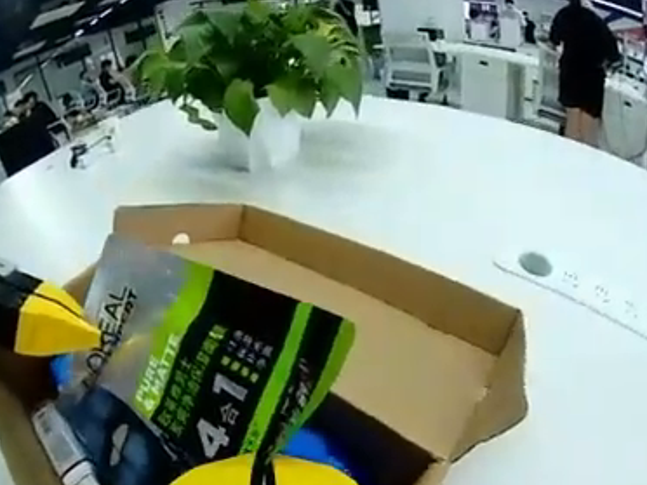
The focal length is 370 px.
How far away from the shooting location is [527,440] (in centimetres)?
20.3

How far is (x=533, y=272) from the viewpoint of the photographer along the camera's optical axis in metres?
0.349

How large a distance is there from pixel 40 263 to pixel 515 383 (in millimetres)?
622

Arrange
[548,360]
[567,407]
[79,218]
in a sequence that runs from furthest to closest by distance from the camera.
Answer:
[79,218], [548,360], [567,407]

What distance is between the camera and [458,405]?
0.178 meters

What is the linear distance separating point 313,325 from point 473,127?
0.774m

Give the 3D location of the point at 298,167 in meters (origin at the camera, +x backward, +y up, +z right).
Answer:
(-0.606, 0.126, -0.040)

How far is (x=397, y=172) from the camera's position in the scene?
0.559 m

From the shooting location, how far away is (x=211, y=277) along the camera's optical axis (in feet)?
0.475

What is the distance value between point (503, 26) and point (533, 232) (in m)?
5.273

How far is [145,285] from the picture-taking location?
0.161 metres

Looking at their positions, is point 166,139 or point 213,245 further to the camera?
point 166,139

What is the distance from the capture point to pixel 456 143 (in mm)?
666

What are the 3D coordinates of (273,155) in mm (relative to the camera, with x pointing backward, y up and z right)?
(-607, 149, -80)

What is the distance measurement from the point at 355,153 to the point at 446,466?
57.0cm

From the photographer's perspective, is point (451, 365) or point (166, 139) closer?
point (451, 365)

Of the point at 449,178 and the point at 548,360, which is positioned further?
the point at 449,178

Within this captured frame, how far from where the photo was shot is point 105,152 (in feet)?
3.074

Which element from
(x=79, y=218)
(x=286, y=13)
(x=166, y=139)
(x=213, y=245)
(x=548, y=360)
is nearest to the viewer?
(x=548, y=360)

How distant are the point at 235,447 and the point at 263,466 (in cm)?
2.5

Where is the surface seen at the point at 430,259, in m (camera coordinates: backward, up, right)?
(-0.377, -0.016, 0.113)

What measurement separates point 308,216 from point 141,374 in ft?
1.124

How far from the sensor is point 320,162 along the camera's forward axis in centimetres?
61.5
